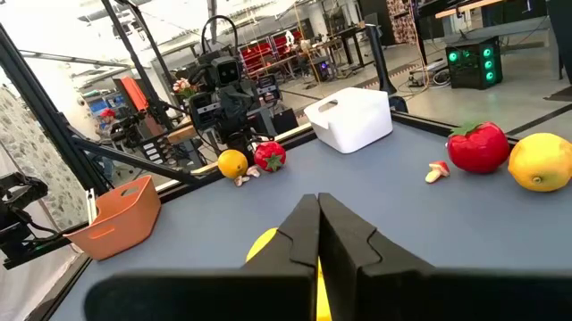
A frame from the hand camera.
side offset from the gripper to the lemon at x=541, y=154 (cm; use signs: + is left): -25.5
the lemon at x=541, y=154 forward distance from tips along the gripper's axis (cm): 18.7
